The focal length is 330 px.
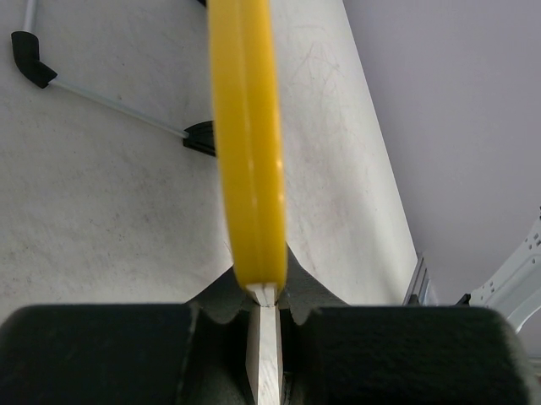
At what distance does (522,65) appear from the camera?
668 mm

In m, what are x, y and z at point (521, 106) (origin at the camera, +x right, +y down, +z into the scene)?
(0.519, -0.211, 0.682)

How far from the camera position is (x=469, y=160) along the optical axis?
0.749m

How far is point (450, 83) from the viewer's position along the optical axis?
73.3cm

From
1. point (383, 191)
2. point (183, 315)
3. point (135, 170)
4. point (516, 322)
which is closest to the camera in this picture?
point (183, 315)

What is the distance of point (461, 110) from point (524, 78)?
0.121 m

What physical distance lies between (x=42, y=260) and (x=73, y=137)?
0.066 meters

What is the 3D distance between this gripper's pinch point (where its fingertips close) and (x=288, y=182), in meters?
0.215

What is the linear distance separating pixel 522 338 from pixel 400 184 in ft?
1.444

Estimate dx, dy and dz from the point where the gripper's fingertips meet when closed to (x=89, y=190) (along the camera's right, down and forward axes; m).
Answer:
(-0.096, -0.027, 0.026)

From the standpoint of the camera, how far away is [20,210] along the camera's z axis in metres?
0.147

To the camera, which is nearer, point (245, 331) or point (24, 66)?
point (245, 331)

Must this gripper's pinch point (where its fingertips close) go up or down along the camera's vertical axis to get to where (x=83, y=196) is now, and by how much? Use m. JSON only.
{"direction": "up", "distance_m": 0.023}

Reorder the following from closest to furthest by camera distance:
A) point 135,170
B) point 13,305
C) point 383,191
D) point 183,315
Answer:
point 183,315
point 13,305
point 135,170
point 383,191

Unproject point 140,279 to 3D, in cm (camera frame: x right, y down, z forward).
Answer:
(-7.5, 4.1, 18.8)

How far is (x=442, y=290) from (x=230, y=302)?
0.901m

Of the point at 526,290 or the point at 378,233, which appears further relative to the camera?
the point at 378,233

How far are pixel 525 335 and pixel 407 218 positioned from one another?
0.360 meters

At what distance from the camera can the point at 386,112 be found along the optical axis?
809 mm

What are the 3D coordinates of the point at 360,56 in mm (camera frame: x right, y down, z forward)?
(216, -372, 810)

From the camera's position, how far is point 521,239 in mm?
734

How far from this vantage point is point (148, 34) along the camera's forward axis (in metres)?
0.236

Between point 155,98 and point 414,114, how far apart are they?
707 millimetres

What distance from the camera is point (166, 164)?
22.3 centimetres

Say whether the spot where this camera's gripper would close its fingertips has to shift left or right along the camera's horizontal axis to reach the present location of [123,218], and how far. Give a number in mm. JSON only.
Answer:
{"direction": "left", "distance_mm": 83}

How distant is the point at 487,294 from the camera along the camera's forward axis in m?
0.461
